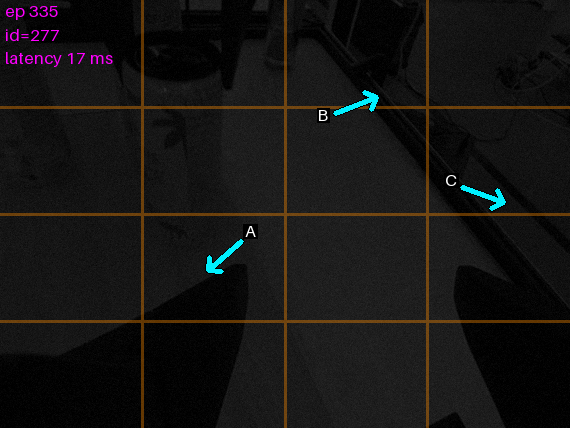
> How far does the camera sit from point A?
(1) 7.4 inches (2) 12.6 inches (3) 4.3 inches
(2) 12.6 inches
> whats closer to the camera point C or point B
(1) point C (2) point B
(2) point B
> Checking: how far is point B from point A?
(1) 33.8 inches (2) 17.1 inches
(2) 17.1 inches
